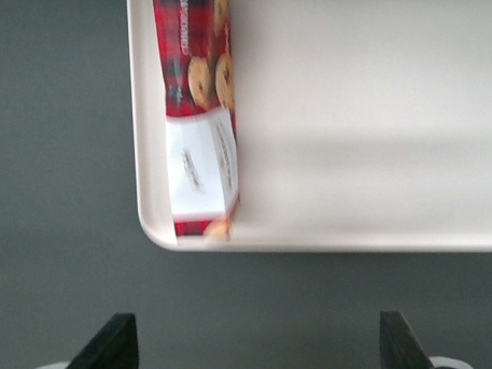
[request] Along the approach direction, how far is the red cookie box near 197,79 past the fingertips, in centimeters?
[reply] 15.3 cm
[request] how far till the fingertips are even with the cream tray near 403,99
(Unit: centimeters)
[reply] 21.6 cm
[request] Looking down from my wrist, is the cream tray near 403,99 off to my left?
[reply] No
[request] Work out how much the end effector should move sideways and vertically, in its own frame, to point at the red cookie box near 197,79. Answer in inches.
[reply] 2.0 in to the left, 4.0 in up
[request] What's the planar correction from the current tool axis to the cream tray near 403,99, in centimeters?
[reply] 11.5 cm to the right, 8.8 cm up
